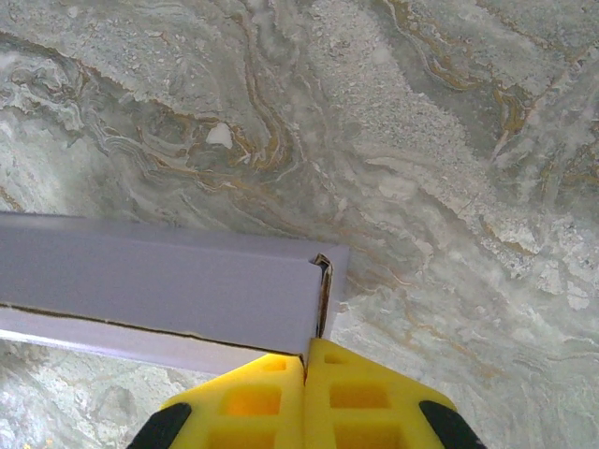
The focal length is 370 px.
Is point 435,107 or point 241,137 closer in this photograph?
point 435,107

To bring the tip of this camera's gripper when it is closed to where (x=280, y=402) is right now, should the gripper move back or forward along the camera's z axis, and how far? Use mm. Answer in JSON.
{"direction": "back", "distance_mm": 28}

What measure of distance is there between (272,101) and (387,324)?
6.88 inches

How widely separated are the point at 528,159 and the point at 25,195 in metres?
0.384

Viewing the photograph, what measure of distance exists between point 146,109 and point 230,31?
8.9 centimetres

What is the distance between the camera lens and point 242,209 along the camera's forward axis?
26.4cm

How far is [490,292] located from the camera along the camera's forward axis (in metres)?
0.227

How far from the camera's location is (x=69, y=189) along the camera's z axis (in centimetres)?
29.7

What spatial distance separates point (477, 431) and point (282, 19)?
0.308 meters

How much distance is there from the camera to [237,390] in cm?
7.1

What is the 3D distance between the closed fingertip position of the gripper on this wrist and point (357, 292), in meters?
0.155

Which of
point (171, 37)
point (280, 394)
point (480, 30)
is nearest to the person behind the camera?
point (280, 394)

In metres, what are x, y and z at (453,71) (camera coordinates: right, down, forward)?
(0.101, -0.101, 0.240)

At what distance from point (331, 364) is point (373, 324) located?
170mm

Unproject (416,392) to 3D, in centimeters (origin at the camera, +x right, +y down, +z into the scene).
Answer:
(2.1, 3.1, 6.6)

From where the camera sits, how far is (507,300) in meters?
0.224

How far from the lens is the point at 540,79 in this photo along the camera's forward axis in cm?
22.8

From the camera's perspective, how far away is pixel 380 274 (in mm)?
241

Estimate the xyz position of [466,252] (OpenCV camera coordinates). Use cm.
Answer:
(10.5, 1.7, 23.1)

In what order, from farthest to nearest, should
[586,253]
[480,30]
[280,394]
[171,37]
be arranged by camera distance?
[171,37]
[480,30]
[586,253]
[280,394]

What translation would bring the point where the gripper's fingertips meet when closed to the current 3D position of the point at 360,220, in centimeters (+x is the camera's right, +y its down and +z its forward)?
(3.9, -3.9, 15.3)

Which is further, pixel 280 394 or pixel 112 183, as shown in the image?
pixel 112 183

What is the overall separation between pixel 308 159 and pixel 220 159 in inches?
2.61

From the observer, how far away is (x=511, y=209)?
0.746 feet

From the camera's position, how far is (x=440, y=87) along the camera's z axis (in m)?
0.241

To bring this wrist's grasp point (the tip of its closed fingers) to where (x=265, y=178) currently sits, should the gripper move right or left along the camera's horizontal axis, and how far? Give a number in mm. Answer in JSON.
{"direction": "left", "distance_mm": 26}

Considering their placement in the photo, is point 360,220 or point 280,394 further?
point 360,220
